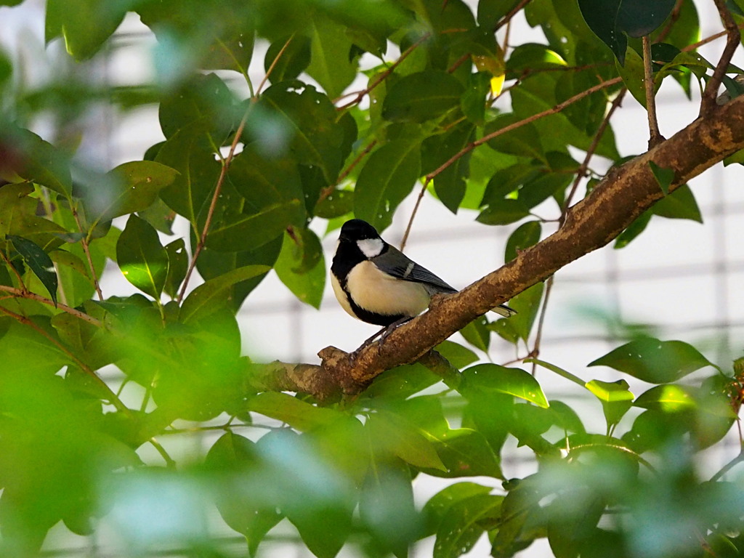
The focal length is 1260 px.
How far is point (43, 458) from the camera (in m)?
0.374
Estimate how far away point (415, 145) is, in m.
0.713
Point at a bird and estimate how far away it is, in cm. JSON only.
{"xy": [382, 280], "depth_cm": 85.0}
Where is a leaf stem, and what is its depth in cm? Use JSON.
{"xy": [223, 176], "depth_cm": 64.5}
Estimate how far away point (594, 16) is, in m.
0.492
